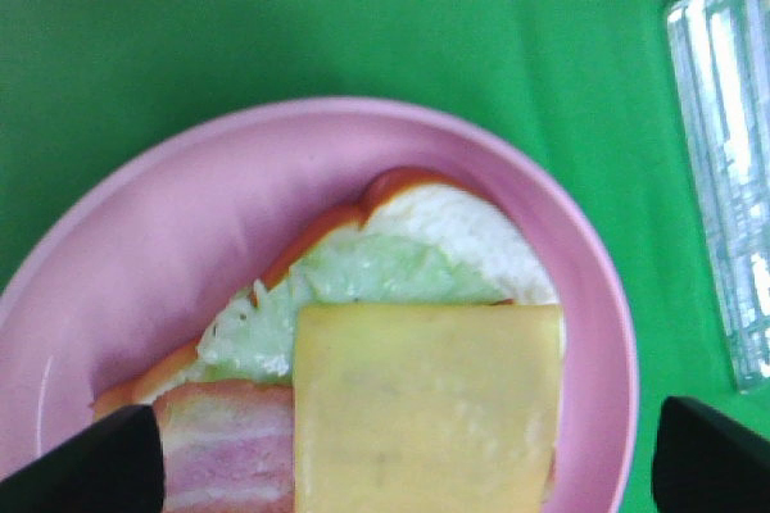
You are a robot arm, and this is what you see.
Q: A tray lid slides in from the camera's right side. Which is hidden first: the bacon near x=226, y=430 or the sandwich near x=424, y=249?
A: the sandwich
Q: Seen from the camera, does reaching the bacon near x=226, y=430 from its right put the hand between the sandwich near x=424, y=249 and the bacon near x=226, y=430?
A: yes
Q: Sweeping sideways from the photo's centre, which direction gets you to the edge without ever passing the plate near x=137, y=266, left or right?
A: right
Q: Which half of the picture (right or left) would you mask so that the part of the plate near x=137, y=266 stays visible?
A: right
